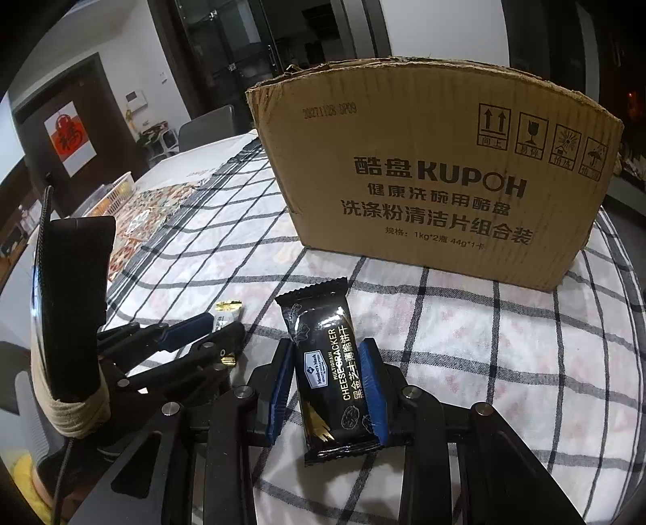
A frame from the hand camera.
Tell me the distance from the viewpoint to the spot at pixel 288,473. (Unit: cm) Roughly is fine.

12

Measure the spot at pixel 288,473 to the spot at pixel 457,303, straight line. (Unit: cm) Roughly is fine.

16

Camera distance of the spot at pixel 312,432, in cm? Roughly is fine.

10

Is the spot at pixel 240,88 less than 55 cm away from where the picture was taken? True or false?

false

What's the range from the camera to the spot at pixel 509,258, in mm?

141

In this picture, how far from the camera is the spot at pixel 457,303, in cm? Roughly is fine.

16

